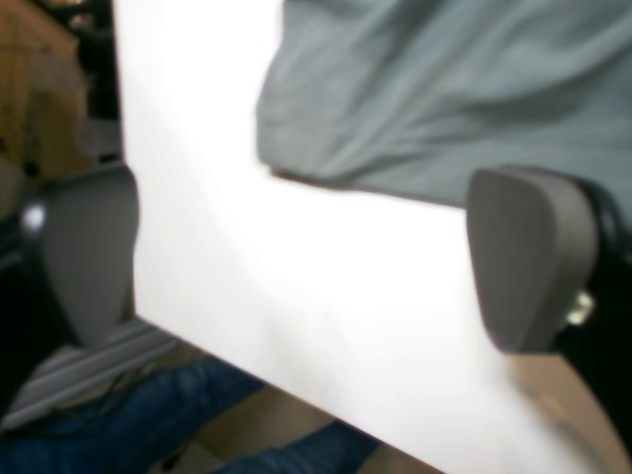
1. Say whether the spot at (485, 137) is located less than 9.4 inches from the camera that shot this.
yes
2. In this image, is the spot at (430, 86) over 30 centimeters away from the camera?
no
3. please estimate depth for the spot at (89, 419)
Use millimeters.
616 millimeters
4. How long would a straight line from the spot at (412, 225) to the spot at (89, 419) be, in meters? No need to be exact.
0.61 meters
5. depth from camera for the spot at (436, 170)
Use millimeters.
186 millimeters
